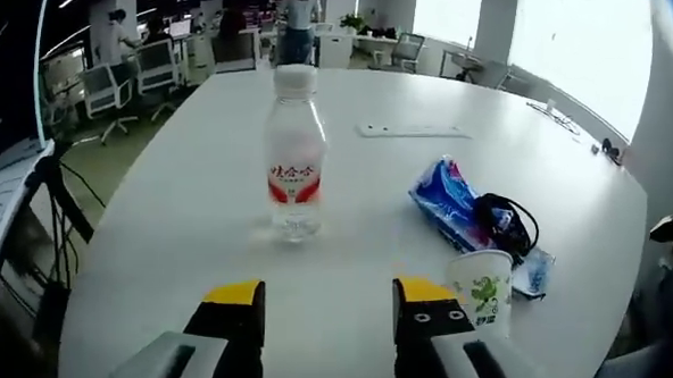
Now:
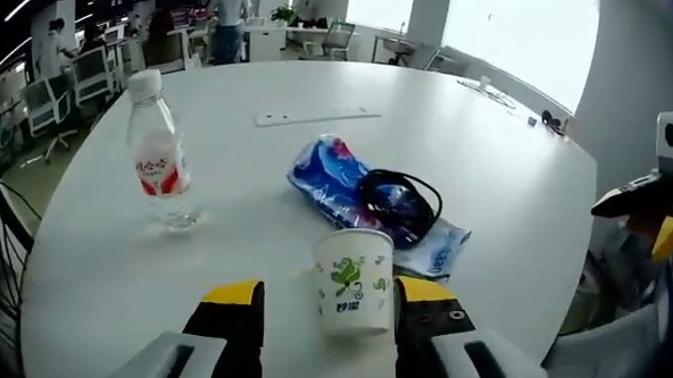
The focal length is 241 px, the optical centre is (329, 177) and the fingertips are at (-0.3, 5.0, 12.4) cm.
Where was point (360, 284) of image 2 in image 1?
[496, 300]
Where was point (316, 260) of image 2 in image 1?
[451, 278]
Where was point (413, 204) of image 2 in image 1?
[517, 229]
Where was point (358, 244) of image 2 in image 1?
[494, 264]
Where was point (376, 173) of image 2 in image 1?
[489, 196]
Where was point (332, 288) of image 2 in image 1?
[472, 304]
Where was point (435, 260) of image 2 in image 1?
[533, 281]
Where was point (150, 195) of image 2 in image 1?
[278, 202]
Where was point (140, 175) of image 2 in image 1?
[272, 180]
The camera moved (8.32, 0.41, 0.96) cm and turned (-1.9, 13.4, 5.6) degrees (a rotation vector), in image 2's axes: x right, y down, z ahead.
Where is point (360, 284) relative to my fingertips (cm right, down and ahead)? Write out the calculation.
Match in image 1: (496, 300)
Lens distortion: too large to triangulate
Estimated depth ≈ 16.0 cm
Right of the camera ≈ 2.2 cm
Down from the camera ≈ 7.7 cm
Offset = (right, down, depth) − fingertips = (2.2, 7.7, 16.0) − (-0.3, 5.0, 12.4) = (2.5, 2.7, 3.6) cm
Between the fingers? no
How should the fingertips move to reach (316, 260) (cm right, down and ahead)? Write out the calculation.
Match in image 1: (451, 278)
Lens distortion: too large to triangulate
Estimated depth ≈ 19.5 cm
Right of the camera ≈ -1.1 cm
Down from the camera ≈ 7.1 cm
Offset = (right, down, depth) − fingertips = (-1.1, 7.1, 19.5) − (-0.3, 5.0, 12.4) = (-0.8, 2.1, 7.1) cm
Between the fingers? no
